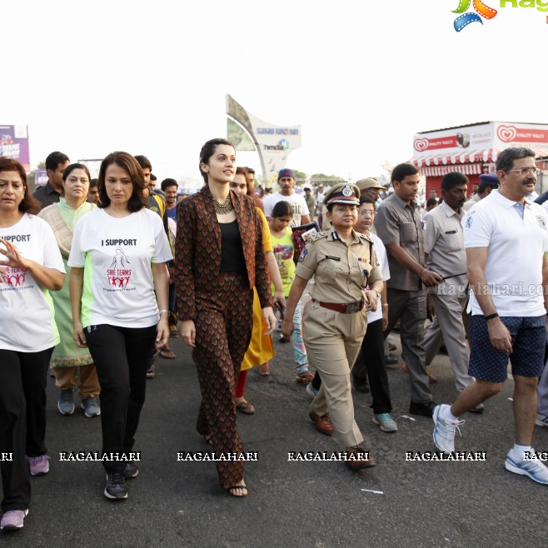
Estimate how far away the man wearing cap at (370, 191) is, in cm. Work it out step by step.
Endpoints: (356, 180), (380, 203)
Physical span ≈ 31.2 cm
Span in pixels = √((380 - 356)² + (203 - 180)²) = 33 px
Focal length ≈ 550 px
Distance from the camera = focal length × physical span / span in pixels = 550 × 31.2 / 33 = 520.0 cm
